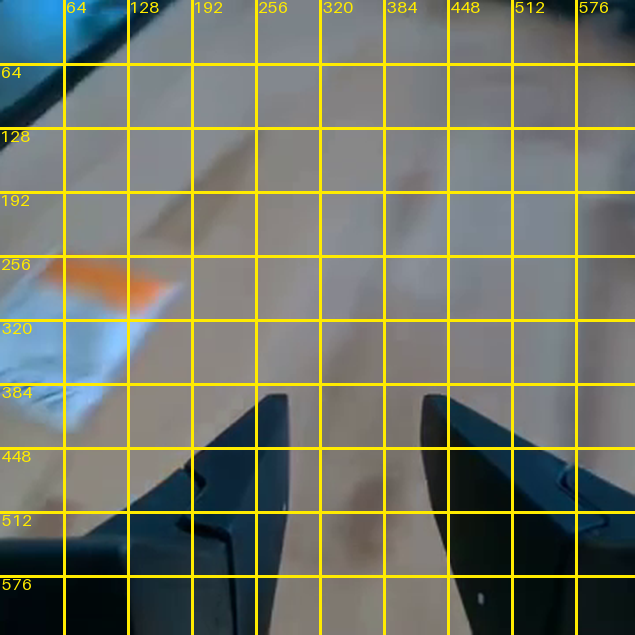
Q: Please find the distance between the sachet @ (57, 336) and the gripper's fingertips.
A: 177 millimetres.
